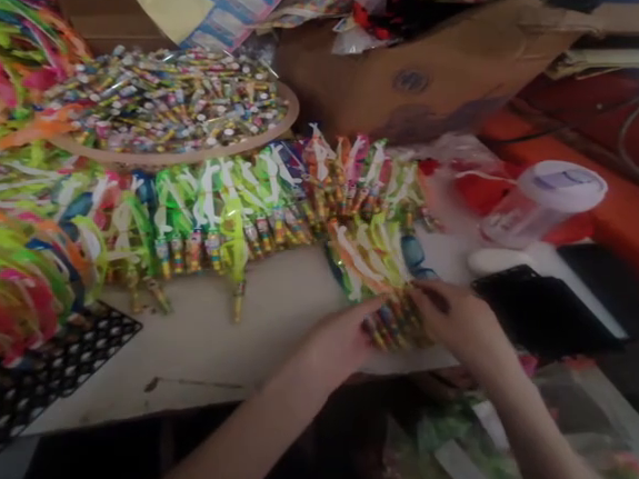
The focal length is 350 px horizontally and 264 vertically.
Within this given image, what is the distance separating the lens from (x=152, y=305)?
42.8cm

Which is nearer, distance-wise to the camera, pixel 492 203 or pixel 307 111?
pixel 492 203

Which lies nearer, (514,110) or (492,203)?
(492,203)

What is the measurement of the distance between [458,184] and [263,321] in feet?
1.386

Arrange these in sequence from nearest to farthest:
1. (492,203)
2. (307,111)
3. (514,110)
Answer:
(492,203) < (307,111) < (514,110)

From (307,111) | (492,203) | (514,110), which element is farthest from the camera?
(514,110)

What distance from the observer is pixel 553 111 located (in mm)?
845

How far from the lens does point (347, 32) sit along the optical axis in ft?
1.495

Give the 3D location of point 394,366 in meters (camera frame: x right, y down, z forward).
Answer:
(0.077, 0.168, 0.418)

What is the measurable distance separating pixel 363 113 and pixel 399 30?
6.21 inches

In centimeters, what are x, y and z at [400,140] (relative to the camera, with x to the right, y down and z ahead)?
(14.8, -24.2, 61.2)

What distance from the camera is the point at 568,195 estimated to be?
39.1 cm

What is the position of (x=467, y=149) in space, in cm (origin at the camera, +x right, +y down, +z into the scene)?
(27.5, -22.3, 63.1)

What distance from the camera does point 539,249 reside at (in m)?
0.542

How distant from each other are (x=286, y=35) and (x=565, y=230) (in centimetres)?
65.8

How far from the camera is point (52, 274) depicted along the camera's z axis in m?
0.293

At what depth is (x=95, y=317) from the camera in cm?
40.3

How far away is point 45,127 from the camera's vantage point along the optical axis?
40.5 cm

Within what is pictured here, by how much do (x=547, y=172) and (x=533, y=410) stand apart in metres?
0.305

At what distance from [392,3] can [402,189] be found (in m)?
0.374

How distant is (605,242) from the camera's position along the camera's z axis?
59.8 centimetres

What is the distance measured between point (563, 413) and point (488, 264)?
1.740ft
